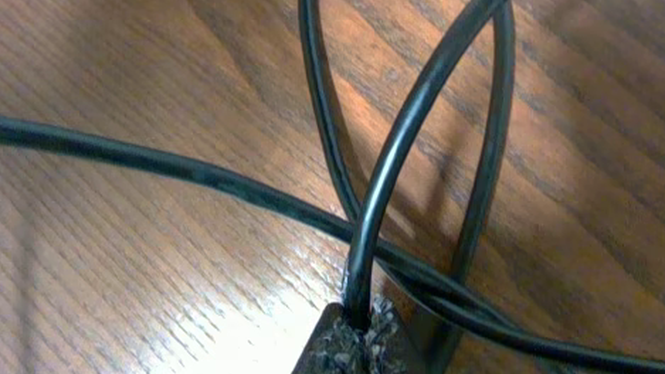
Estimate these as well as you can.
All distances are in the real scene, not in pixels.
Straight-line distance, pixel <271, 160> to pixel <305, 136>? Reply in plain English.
It comes to 1.2 cm.
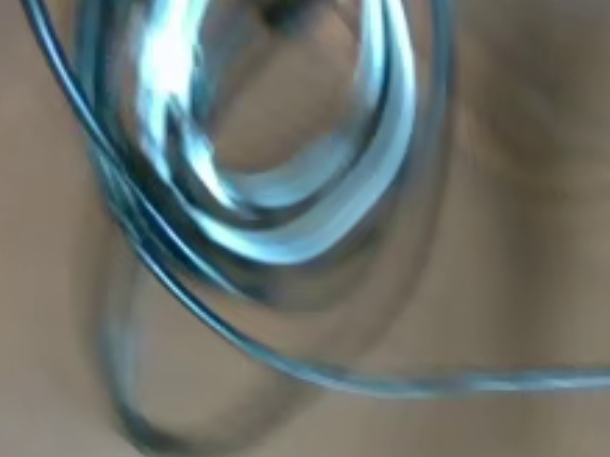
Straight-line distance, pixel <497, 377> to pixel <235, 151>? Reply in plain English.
It comes to 27.8 cm.
